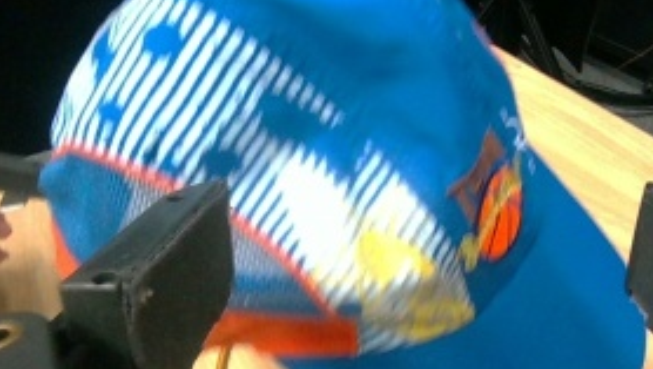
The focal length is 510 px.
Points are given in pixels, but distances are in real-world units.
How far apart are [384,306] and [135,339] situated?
0.270 feet

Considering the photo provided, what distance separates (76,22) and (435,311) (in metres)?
1.145

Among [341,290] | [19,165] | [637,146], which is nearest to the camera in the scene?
[341,290]

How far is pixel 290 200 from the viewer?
0.140m

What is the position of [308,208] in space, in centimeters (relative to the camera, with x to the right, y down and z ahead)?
(-0.4, 0.6, 13.9)

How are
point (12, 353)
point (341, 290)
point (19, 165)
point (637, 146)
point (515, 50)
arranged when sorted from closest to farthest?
1. point (12, 353)
2. point (341, 290)
3. point (19, 165)
4. point (637, 146)
5. point (515, 50)

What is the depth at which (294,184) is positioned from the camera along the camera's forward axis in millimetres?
141

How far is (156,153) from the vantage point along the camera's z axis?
0.461 ft

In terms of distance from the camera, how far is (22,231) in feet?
1.462

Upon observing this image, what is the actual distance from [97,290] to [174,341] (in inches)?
0.67

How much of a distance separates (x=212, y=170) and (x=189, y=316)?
65mm

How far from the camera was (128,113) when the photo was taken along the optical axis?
0.464 feet

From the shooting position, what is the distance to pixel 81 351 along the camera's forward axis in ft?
0.215

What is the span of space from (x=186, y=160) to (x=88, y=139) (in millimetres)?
28

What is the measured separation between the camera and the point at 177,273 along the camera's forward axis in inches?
3.00

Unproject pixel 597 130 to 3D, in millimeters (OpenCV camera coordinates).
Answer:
(262, -52, 468)

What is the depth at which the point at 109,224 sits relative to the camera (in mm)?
150

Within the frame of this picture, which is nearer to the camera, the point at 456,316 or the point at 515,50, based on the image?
the point at 456,316

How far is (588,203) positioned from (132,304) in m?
0.411

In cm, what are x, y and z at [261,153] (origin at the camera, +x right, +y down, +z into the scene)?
(-1.7, -0.8, 14.1)

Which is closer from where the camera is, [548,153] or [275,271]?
[275,271]

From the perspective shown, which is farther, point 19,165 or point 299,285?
point 19,165

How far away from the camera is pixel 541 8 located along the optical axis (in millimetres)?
1482
